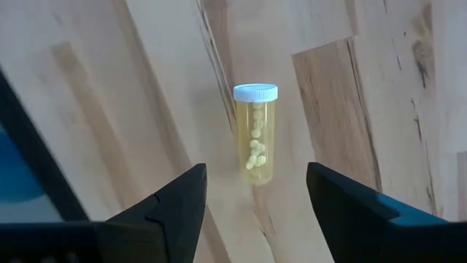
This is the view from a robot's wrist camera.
The pale-yellow medicine bottle at (257, 135) is located 0.05m from the end effector's fingertips.
